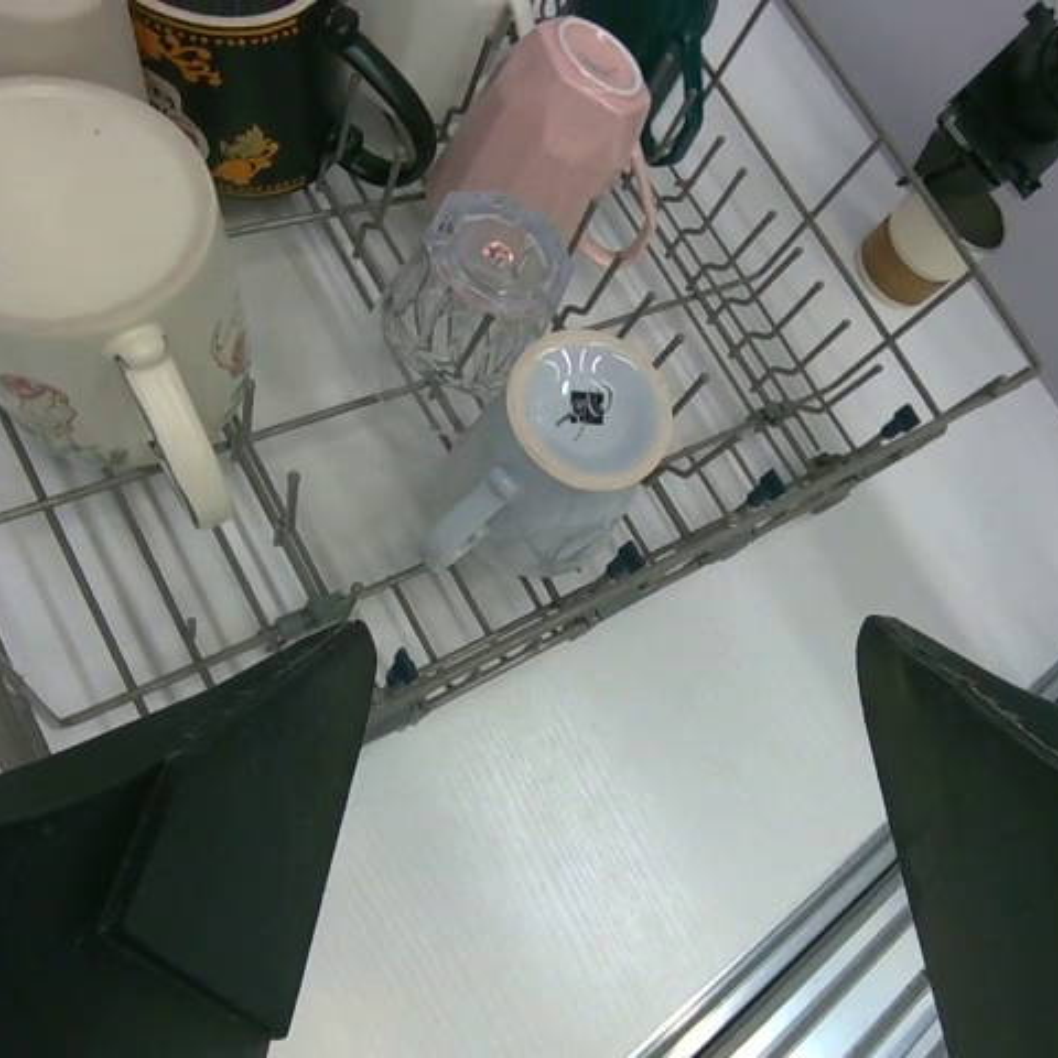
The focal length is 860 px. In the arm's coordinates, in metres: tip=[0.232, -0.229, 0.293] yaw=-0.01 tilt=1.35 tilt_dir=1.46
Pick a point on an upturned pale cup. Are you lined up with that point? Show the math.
Upturned pale cup: at (565, 441)
Spot straight below the gripper: (370, 831)
Offset right in the picture ~ 0.037 m
Offset up in the picture ~ 0.126 m
Picture right, in the arm's axes = (cos(yaw), sin(yaw)) = (cos(-0.01), sin(-0.01)) = (1.000, -0.010)
Picture up, in the arm's axes = (-sin(yaw), cos(yaw)) = (0.010, 1.000)
Move = offset right * picture right + offset up * picture up = 0.037 * (1.000, -0.010) + 0.126 * (0.010, 1.000) = (0.038, 0.126) m
Goal = tip + move = (0.232, -0.229) + (0.038, 0.126) = (0.270, -0.103) m
Distance to move = sqrt(0.038**2 + 0.126**2) = 0.132 m
Lined up (within 0.02 m)? 0.132 >= 0.02, so no
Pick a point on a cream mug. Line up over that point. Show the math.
Cream mug: at (67, 245)
Spot straight below the gripper: (370, 831)
Offset right in the picture ~ -0.139 m
Offset up in the picture ~ 0.158 m
Picture right, in the arm's axes = (cos(yaw), sin(yaw)) = (cos(-0.01), sin(-0.01)) = (1.000, -0.010)
Picture up, in the arm's axes = (-sin(yaw), cos(yaw)) = (0.010, 1.000)
Move = offset right * picture right + offset up * picture up = -0.139 * (1.000, -0.010) + 0.158 * (0.010, 1.000) = (-0.137, 0.159) m
Goal = tip + move = (0.232, -0.229) + (-0.137, 0.159) = (0.095, -0.070) m
Distance to move = sqrt((-0.137)**2 + 0.159**2) = 0.210 m
Lined up before moving (within 0.02 m)? 0.210 >= 0.02, so no
